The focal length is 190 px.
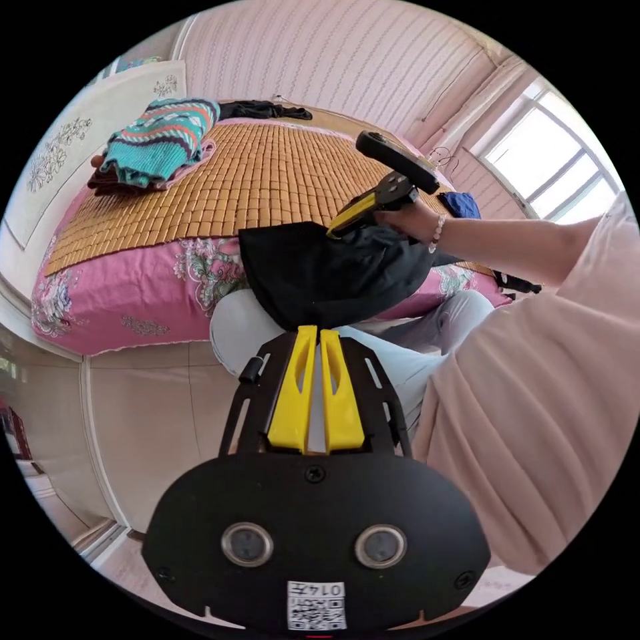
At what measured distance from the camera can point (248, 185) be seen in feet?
1.456

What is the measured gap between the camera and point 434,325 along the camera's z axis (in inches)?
26.73

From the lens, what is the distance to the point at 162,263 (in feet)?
1.019

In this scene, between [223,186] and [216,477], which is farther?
[223,186]

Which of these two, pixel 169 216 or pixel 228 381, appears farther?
pixel 228 381

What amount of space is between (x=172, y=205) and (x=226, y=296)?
34.1 centimetres

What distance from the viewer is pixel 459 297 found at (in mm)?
584

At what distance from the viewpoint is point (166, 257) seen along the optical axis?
316 mm

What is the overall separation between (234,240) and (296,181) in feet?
1.080

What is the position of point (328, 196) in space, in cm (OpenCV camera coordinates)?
(2.6, -39.5, 52.5)

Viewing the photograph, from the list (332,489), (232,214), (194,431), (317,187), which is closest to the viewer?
(332,489)

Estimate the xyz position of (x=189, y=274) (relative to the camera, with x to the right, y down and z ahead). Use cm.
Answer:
(-26.9, -9.4, 32.7)

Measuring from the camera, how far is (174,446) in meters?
0.624

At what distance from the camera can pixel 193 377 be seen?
77.3 centimetres

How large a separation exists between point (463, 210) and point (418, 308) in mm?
847

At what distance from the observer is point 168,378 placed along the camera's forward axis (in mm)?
722

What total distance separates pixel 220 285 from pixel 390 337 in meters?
0.797

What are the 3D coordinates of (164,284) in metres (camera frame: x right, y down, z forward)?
(-0.331, -0.077, 0.314)

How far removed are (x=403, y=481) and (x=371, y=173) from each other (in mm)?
1044

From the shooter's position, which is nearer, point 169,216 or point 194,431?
point 169,216

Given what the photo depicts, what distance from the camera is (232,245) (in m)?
0.367

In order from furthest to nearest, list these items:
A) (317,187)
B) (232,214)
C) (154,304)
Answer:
(317,187) → (232,214) → (154,304)

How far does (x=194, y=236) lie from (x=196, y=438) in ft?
2.923
